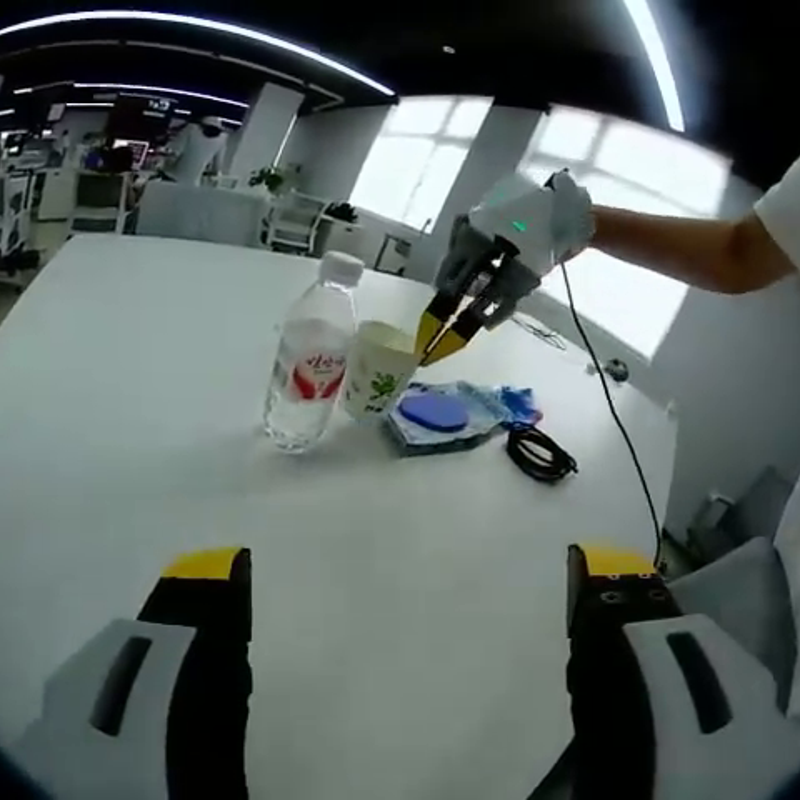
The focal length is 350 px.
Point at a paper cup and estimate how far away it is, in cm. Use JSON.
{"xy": [374, 370], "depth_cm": 30.5}
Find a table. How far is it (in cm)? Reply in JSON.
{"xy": [115, 434], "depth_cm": 21.6}
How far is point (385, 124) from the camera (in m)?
3.665
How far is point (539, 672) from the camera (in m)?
0.189
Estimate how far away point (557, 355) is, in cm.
131.0
